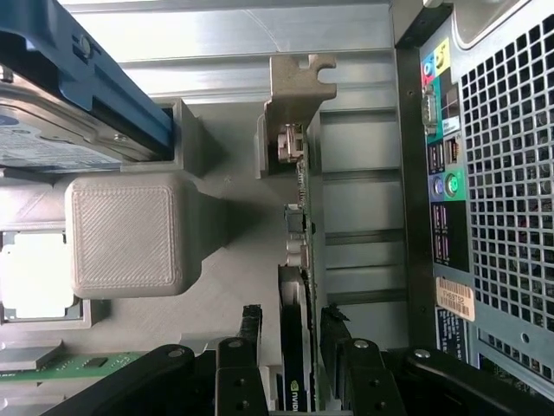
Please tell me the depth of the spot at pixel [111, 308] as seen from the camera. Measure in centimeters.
About 21.4 cm.
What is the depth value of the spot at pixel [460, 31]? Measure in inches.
About 6.6 in.
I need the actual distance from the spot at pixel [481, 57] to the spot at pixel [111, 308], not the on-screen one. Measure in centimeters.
About 24.4 cm.
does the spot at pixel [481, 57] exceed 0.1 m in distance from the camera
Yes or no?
Yes.
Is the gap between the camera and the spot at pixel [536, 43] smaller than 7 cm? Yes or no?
No.
